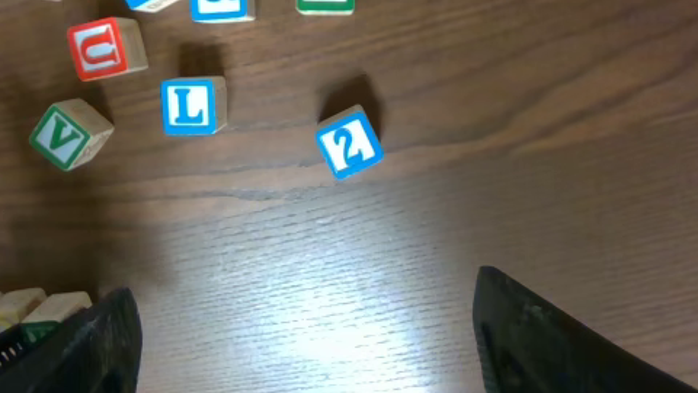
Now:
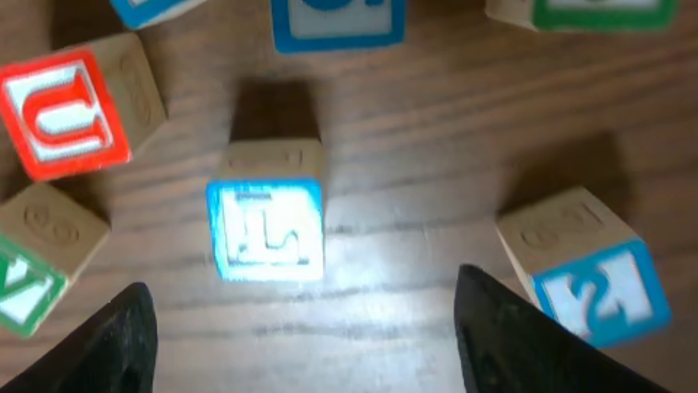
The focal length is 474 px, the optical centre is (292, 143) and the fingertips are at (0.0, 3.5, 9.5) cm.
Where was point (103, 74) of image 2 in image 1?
[118, 30]
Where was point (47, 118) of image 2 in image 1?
[91, 50]
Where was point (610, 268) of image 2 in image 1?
[351, 129]
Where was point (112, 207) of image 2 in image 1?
[117, 115]
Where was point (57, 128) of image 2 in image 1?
[95, 56]
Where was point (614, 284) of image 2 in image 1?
[355, 138]
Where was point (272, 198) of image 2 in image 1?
[191, 91]
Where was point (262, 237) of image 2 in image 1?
[186, 113]
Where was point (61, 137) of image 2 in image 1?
[96, 59]
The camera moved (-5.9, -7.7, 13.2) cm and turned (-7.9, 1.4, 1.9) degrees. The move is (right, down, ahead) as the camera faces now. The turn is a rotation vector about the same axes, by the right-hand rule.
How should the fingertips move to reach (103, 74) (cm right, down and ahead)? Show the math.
Same point in image 1: (118, 30)
Lens distortion: small
Corrected for the turn = (118, 30) rotated by (7.9, -1.4, -1.9) degrees = (92, -37)
Parallax in y = -37 − 74 = -111 px
Pixels from centre = -37 − 143 = -180 px
Depth = (focal length × move down − pixels from centre × move ahead) ÷ parallax = (474 × (-7.7) − (-180) × 13.2) ÷ (-111) = (-3649.8 − (-2376)) ÷ (-111) = -1273.8 ÷ (-111) = 11.5 cm
Right of the camera = (x − centre x) × depth ÷ focal length = (103 − 292) × 11.5 ÷ 474 = -4.6 cm
Down from the camera = (y − centre y) × depth ÷ focal length = (74 − 143) × 11.5 ÷ 474 = -1.7 cm
Offset = (right, down, depth) − fingertips = (-4.6, -1.7, 11.5) − (0.0, 3.5, 9.5) = (-4.6, -5.2, 2.0) cm
Between the fingers? no
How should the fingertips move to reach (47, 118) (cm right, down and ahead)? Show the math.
Same point in image 1: (91, 50)
Lens distortion: small
Corrected for the turn = (91, 50) rotated by (7.9, -1.4, -1.9) degrees = (65, -14)
Parallax in y = -14 − 118 = -132 px
Pixels from centre = -14 − 143 = -157 px
Depth = (focal length × move down − pixels from centre × move ahead) ÷ parallax = (474 × (-7.7) − (-157) × 13.2) ÷ (-132) = (-3649.8 − (-2072.4)) ÷ (-132) = -1577.4 ÷ (-132) = 12.0 cm
Right of the camera = (x − centre x) × depth ÷ focal length = (47 − 292) × 12.0 ÷ 474 = -6.2 cm
Down from the camera = (y − centre y) × depth ÷ focal length = (118 − 143) × 12.0 ÷ 474 = -0.6 cm
Offset = (right, down, depth) − fingertips = (-6.2, -0.6, 12.0) − (0.0, 3.5, 9.5) = (-6.2, -4.1, 2.5) cm
Between the fingers? no
